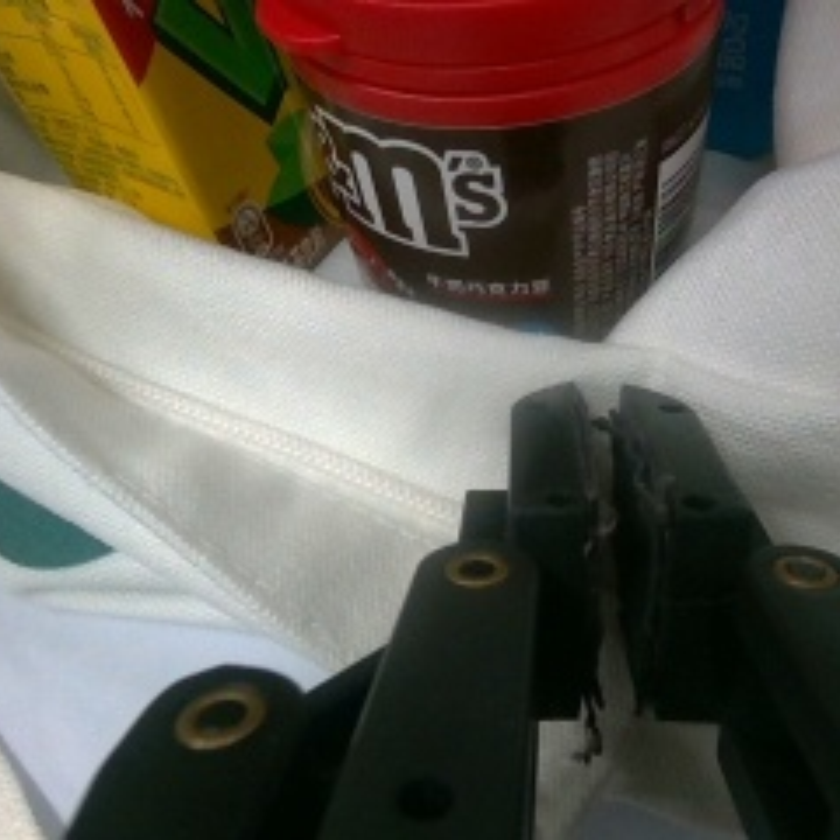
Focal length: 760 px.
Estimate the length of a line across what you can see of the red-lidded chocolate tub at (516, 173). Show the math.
Actual size ≈ 5.7 cm
Edges: (323, 169), (698, 169)
Size in the image = 698 − 323 = 375 px
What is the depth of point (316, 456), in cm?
11.8
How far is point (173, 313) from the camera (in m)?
0.118
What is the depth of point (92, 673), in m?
0.119
